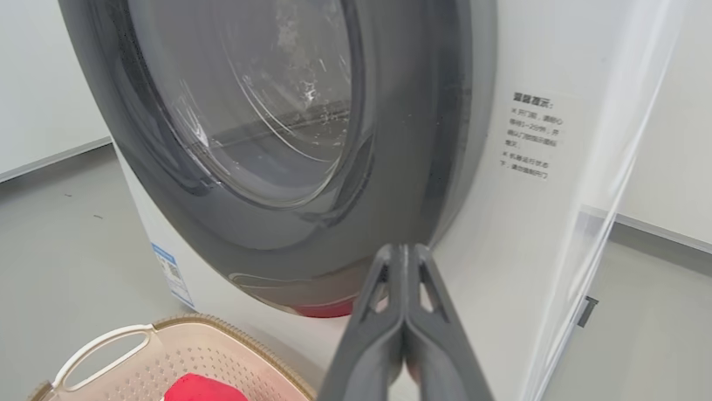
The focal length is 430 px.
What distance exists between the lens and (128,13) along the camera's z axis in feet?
1.430

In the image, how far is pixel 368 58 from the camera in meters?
0.264

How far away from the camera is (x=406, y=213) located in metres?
0.289

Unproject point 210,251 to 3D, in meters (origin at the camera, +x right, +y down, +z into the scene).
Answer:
(-0.158, 0.056, 0.476)

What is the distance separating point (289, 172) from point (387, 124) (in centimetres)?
16.9

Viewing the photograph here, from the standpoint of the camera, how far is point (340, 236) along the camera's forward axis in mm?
339

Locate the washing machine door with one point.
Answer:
(432, 123)

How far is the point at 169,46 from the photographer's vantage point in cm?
43.7

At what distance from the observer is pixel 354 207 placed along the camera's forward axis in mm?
318

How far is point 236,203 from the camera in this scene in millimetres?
438

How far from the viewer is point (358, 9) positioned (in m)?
0.256

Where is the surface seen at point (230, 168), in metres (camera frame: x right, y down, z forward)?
(-0.126, -0.031, 0.450)
